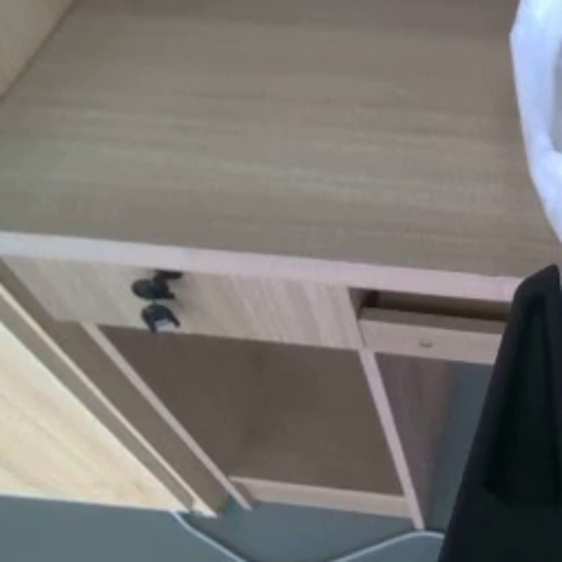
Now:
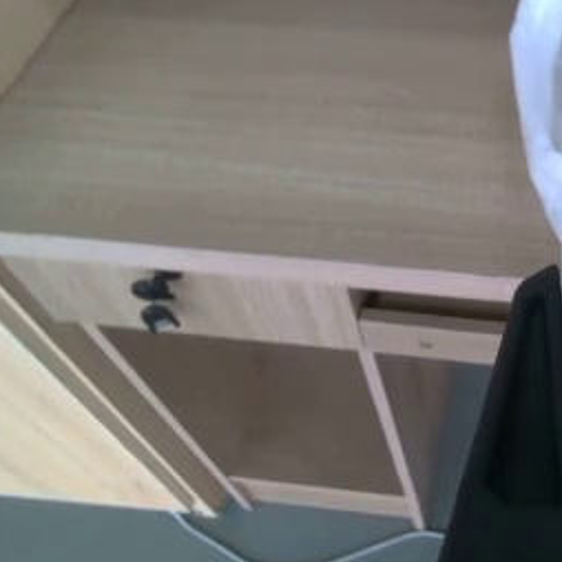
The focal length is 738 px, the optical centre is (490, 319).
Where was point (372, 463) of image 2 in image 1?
[372, 463]
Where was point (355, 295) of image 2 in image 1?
[355, 295]
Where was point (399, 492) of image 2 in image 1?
[399, 492]
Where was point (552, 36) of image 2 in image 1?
[552, 36]
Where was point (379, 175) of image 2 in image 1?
[380, 175]
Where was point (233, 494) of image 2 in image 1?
[233, 494]
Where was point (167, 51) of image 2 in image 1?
[167, 51]
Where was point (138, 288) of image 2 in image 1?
[138, 288]
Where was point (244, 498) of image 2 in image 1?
[244, 498]
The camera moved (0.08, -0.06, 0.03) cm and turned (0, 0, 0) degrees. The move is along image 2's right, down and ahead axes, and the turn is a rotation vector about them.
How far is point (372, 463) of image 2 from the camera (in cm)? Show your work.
Same point in image 1: (372, 463)
Lens distortion: small
Without the rotation = (372, 463) rotated by (0, 0, 0) degrees = (372, 463)
Shift in x = 372 − 372 = 0 px, too small to triangulate
Depth by eye ≈ 98.2 cm
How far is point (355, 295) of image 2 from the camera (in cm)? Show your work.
Same point in image 1: (355, 295)
Lens distortion: small
Without the rotation = (355, 295) rotated by (0, 0, 0) degrees = (355, 295)
Shift in x = 355 − 355 = 0 px, too small to triangulate
Depth by eye ≈ 55.0 cm
